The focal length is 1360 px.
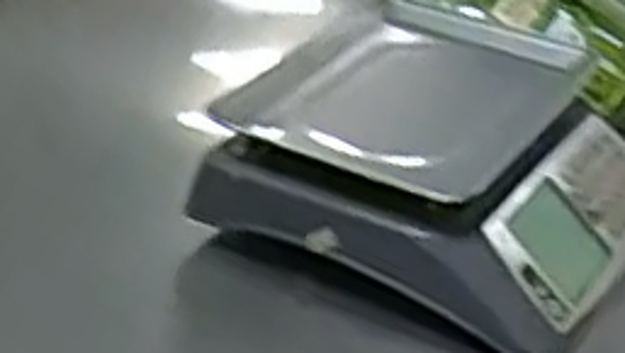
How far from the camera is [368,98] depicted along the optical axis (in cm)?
122.1

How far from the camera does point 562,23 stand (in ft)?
4.454

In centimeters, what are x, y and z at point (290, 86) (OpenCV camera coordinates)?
(-1.9, -7.9, 119.8)

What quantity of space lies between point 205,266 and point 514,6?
1.478 ft

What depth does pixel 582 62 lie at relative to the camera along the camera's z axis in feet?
4.135

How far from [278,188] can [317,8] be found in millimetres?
666

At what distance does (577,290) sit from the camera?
3.550 ft

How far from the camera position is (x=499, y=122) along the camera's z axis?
125.4 cm

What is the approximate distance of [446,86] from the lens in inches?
48.78

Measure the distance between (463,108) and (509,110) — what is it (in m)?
0.045

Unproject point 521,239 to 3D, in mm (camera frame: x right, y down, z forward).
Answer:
(168, 51, 1082)

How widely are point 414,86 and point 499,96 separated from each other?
3.28 inches

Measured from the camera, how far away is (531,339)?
3.444 ft

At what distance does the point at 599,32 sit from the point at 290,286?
471mm

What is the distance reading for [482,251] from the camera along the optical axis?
1.050 metres

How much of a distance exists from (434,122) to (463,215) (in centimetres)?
20.6

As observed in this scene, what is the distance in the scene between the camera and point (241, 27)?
167.9 centimetres

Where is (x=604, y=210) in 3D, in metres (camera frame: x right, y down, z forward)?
(0.254, 0.030, 1.171)
